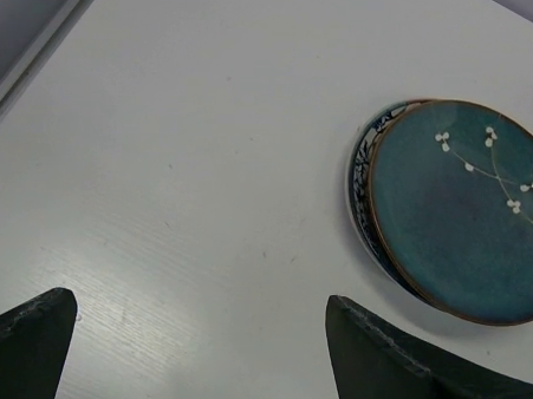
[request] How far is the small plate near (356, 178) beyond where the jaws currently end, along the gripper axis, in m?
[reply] around 0.233 m
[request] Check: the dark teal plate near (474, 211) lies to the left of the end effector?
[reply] no
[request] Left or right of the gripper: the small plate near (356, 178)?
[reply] right
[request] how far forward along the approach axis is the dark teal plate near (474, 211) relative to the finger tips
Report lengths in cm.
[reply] around 22.3 cm
